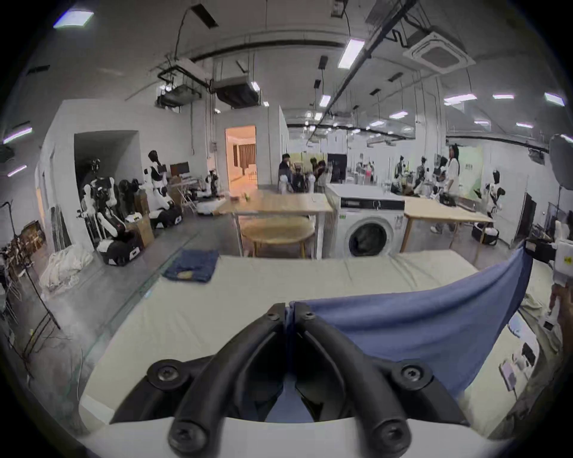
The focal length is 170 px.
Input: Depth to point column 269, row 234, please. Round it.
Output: about 160 cm
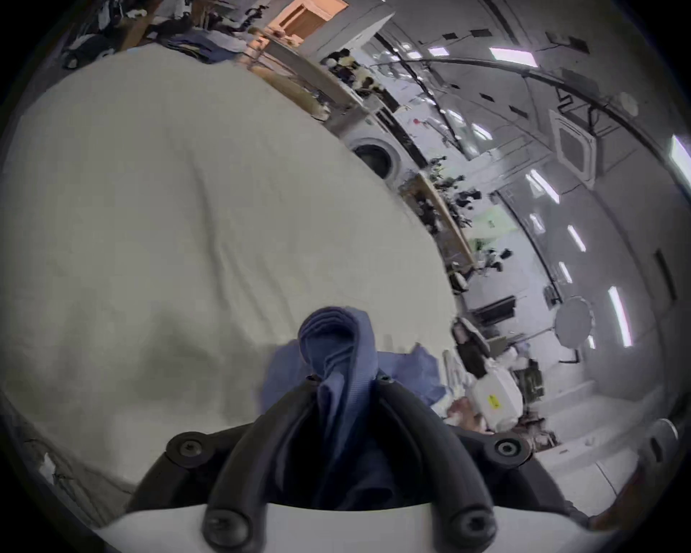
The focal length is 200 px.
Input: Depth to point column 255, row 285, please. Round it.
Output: about 25 cm
